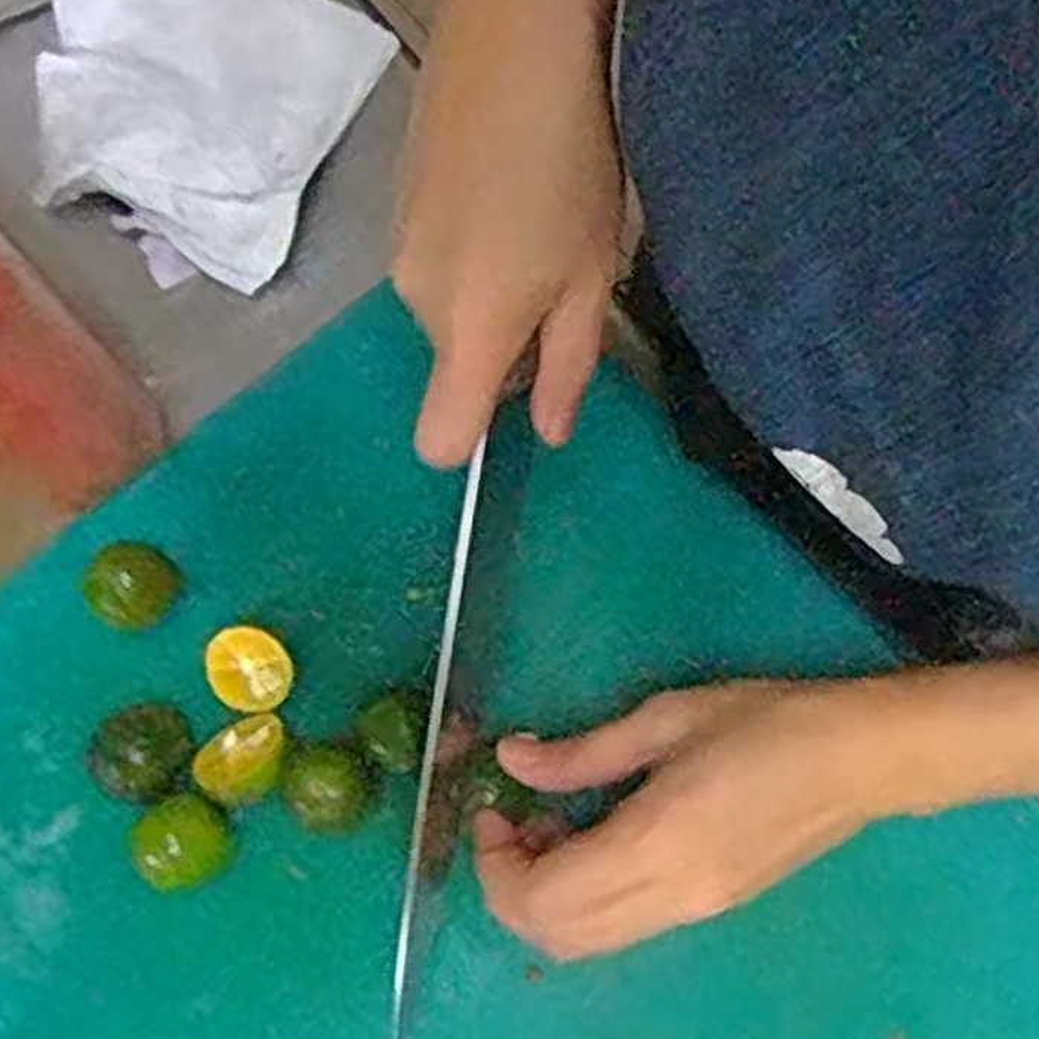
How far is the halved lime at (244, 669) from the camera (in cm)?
36.3
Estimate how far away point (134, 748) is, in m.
0.338
